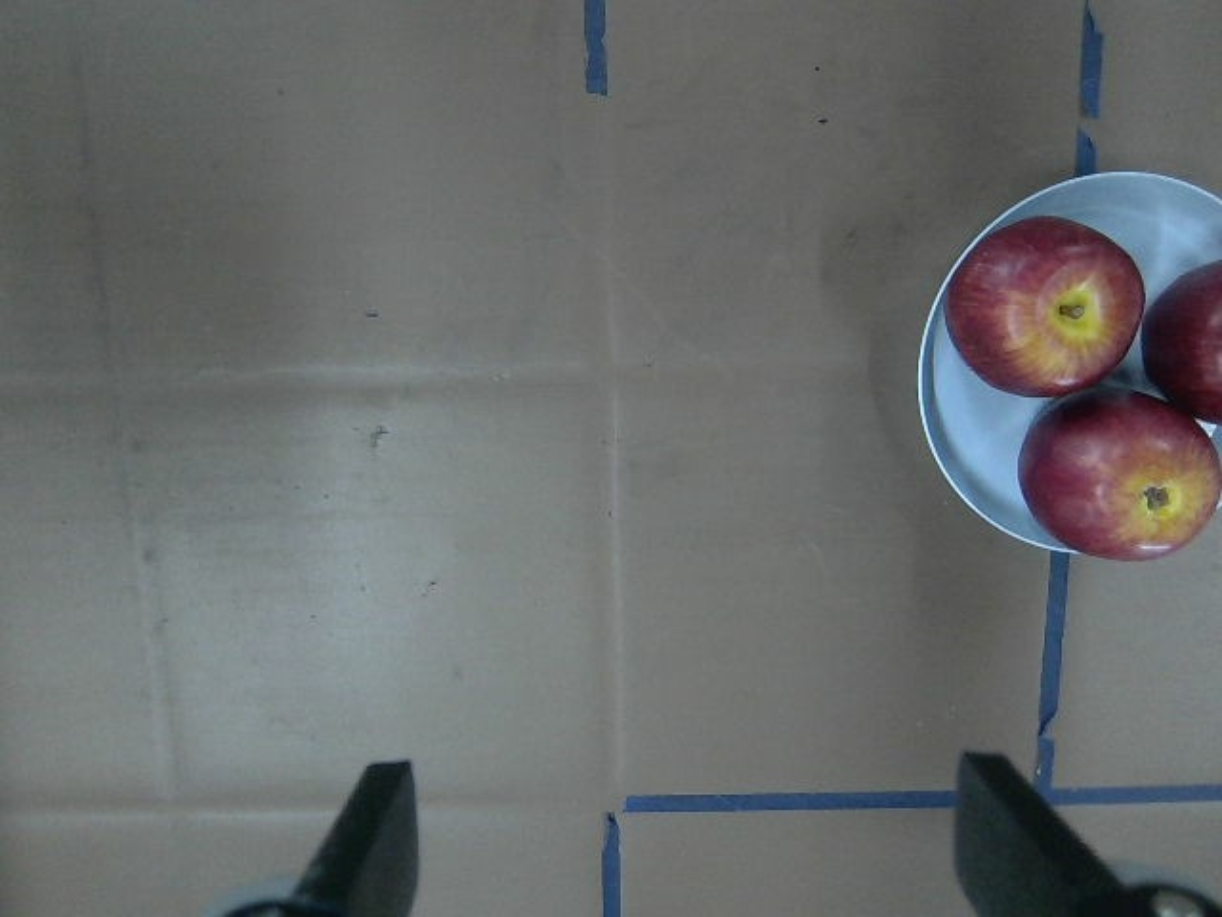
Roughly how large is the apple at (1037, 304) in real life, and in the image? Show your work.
True span ~ 7.8 cm
Edges: (960, 265), (1127, 349)
Apparent span = sqrt((1127 - 960)**2 + (349 - 265)**2) = 187 px
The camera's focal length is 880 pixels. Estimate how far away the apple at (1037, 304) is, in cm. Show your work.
Distance = focal length * true span / apparent span = 880 * 7.8 / 187 = 36.7 cm
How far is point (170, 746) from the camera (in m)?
0.480
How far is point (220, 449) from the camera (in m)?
0.452
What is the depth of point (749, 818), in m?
0.486
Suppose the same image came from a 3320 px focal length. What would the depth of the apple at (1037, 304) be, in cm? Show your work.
Distance = focal length * true span / apparent span = 3320 * 7.8 / 187 = 138.5 cm
